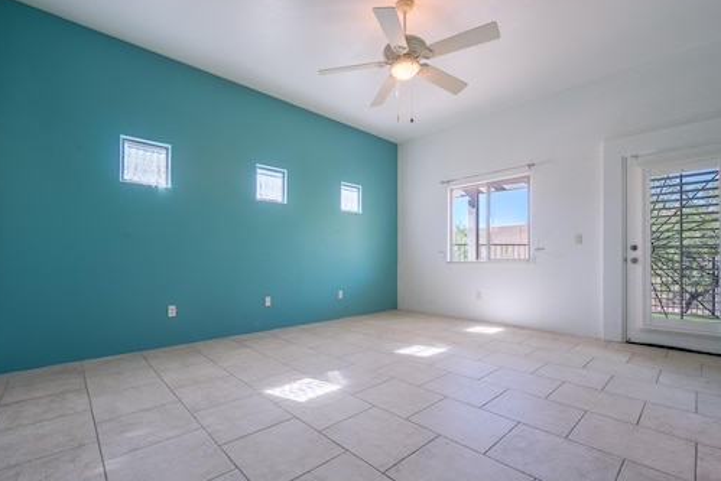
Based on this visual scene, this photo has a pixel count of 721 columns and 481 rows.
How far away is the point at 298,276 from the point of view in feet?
15.6

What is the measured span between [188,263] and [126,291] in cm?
65

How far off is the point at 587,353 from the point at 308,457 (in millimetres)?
3175

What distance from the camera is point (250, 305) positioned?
4248 mm

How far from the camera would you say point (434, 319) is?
525 centimetres

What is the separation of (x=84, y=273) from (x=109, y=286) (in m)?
0.24

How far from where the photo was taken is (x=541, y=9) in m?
2.93

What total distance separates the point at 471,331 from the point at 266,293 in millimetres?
2775

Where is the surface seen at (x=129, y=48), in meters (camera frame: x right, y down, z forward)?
(-2.40, -1.98, 3.42)

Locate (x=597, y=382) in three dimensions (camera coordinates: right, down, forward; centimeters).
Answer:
(188, 113, 270)

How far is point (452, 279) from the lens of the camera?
5545 millimetres

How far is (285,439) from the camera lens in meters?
1.82

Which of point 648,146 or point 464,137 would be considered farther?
point 464,137

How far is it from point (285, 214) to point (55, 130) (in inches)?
97.5

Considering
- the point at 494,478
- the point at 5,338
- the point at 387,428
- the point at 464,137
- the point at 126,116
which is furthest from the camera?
the point at 464,137

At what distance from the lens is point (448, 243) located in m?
5.66

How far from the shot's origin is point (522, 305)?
15.6 feet

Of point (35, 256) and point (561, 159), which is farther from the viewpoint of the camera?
point (561, 159)

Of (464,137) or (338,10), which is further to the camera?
(464,137)

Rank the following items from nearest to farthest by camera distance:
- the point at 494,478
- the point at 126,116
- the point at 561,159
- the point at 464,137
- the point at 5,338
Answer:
the point at 494,478
the point at 5,338
the point at 126,116
the point at 561,159
the point at 464,137

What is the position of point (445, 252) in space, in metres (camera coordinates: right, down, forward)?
(1.42, 0.20, 5.68)

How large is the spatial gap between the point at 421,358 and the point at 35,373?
3.38 metres

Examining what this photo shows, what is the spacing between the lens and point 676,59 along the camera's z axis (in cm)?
364
